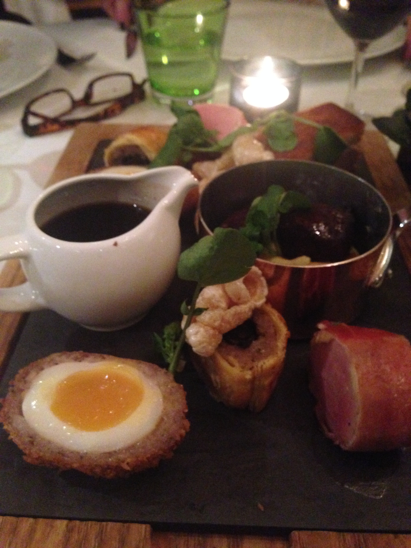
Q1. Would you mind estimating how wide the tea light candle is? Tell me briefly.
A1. The tea light candle is roughly 2.4 in across.

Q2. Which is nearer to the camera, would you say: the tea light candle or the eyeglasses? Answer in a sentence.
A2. Checking the tea light candle against the eyeglasses, the one with less depth is the tea light candle.

